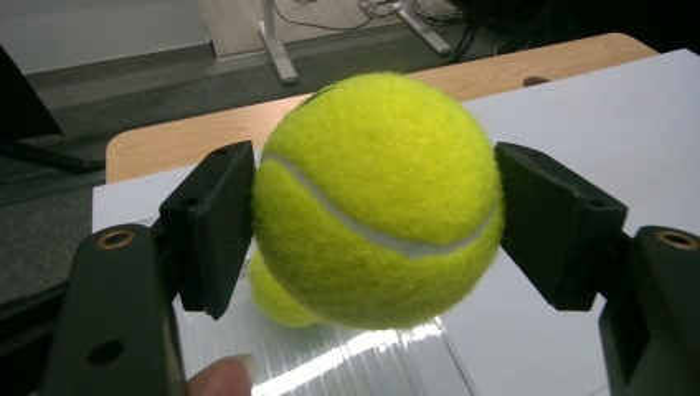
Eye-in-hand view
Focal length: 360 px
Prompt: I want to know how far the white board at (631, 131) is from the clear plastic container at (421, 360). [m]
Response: 0.378 m or so.

